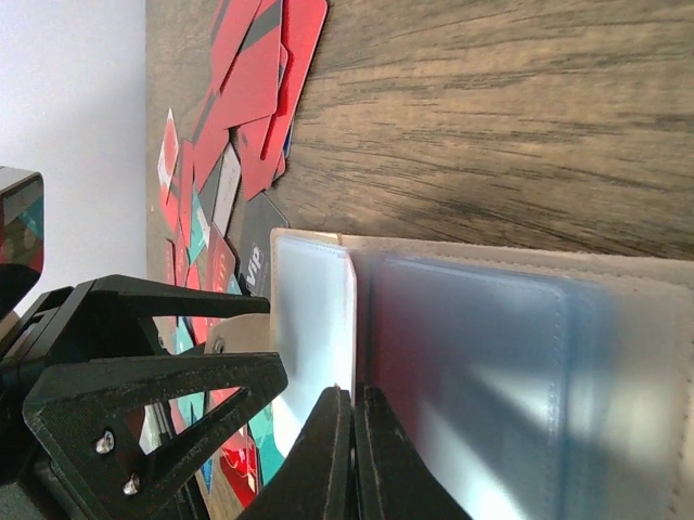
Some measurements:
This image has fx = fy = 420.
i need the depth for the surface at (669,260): about 0.068 m
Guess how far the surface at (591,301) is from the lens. about 0.071 m
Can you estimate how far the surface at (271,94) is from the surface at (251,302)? about 0.095 m
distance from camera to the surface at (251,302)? about 0.198 m
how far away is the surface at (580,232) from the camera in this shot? about 0.081 m
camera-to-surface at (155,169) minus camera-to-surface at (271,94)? about 0.295 m
